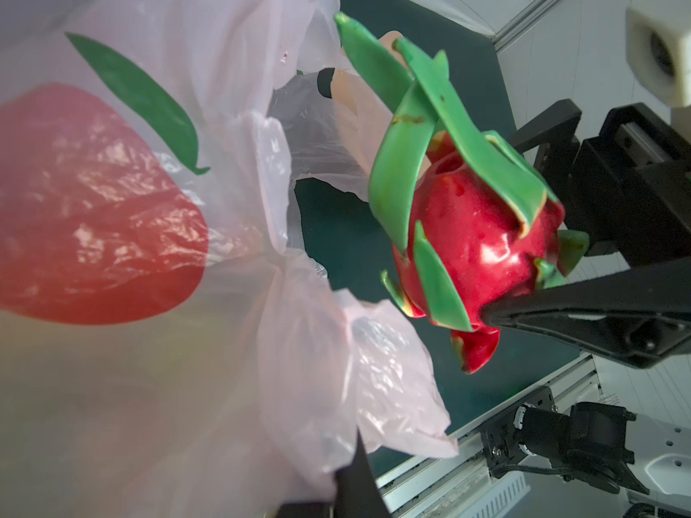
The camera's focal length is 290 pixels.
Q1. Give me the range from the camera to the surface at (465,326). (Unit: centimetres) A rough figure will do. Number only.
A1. 13

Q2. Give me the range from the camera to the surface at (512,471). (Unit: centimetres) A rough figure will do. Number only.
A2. 46

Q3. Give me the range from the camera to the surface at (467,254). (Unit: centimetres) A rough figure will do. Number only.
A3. 12

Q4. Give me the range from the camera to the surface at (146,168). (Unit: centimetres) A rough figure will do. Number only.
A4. 8

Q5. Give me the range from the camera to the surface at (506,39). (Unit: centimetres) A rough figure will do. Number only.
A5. 69

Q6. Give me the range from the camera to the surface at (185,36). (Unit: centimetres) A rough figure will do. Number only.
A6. 8

